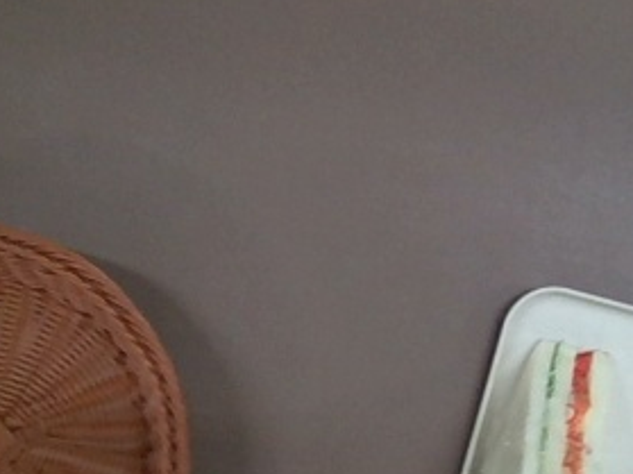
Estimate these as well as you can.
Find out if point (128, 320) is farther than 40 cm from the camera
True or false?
True

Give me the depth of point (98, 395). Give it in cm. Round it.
Roughly 60 cm

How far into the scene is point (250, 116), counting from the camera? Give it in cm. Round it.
Roughly 62 cm

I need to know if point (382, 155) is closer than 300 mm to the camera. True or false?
False

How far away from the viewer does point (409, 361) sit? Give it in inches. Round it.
Roughly 24 in

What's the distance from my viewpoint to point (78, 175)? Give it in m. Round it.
Roughly 0.63 m

